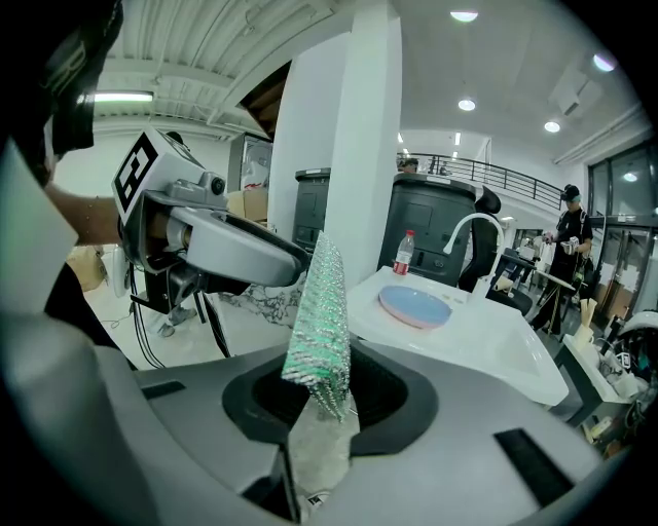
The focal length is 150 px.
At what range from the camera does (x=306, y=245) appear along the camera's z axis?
1.256 m

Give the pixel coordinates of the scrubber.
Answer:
(321,307)

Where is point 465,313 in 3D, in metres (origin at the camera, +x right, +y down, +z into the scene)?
(0.499, 0.193, 0.461)

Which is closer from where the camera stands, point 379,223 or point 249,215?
point 379,223

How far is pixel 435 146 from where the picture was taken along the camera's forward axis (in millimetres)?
4195

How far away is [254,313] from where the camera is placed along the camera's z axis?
61.1 centimetres

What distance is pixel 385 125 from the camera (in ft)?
1.547

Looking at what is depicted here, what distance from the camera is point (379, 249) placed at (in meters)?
0.795

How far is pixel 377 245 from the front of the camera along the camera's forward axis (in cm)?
74.2

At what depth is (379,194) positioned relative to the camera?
1.949 ft

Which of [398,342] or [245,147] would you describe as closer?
[398,342]

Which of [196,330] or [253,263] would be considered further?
[196,330]

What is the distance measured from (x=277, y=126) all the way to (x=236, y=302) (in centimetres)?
146.0

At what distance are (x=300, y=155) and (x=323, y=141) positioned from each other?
246 mm

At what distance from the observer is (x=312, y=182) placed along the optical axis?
43.34 inches

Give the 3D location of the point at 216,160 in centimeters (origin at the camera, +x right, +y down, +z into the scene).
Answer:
(-232.2, -204.8, 234.1)

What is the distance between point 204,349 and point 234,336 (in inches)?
37.25

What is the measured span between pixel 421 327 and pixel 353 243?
39.5 cm

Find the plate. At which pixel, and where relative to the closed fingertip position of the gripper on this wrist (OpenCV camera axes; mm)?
[415, 305], offset (315, 106, 414)
